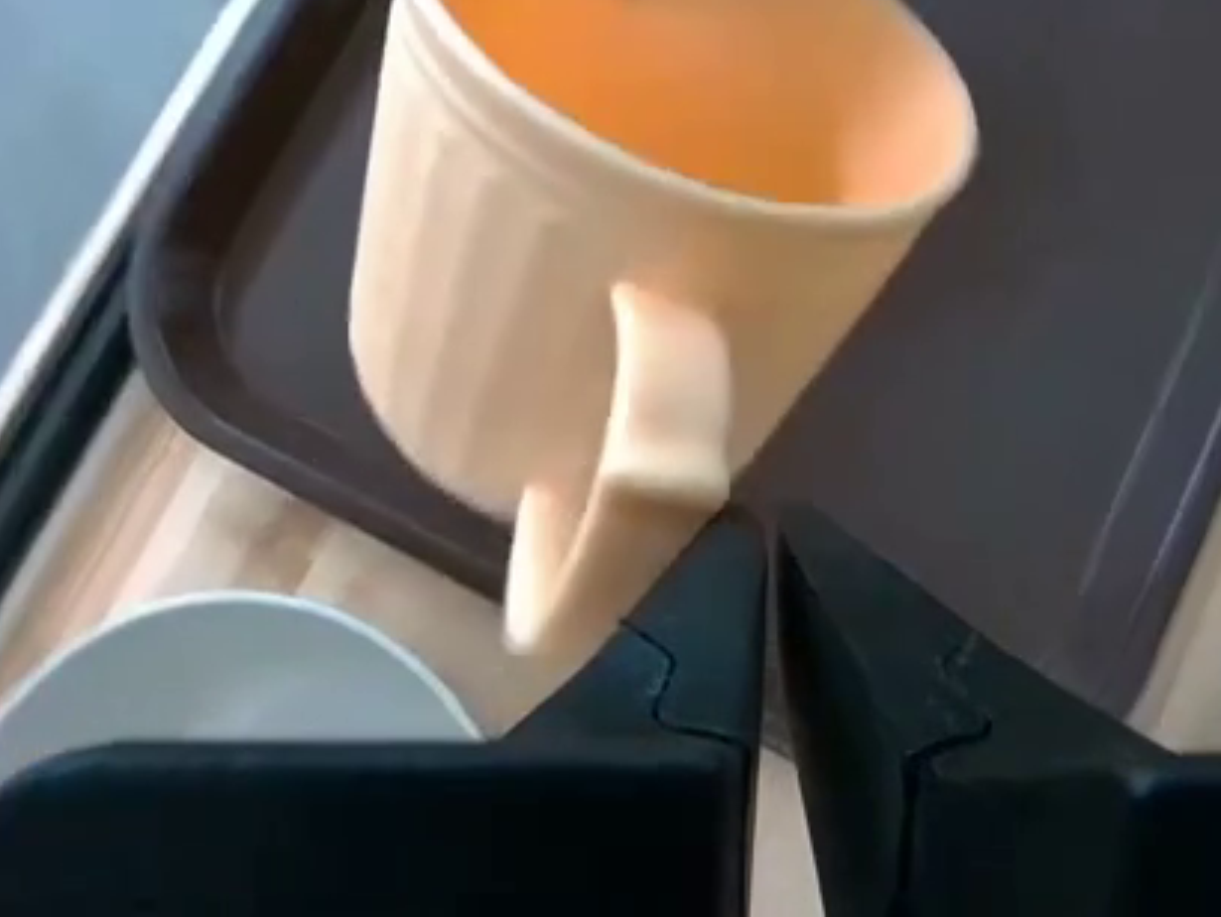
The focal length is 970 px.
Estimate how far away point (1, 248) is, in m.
1.265
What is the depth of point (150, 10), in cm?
131.1
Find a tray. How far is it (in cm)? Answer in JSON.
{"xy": [1168, 10], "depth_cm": 33.4}
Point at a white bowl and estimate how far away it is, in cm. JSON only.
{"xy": [221, 665], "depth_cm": 28.9}
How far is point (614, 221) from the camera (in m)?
0.112
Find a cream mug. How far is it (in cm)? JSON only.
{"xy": [594, 340], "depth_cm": 12.6}
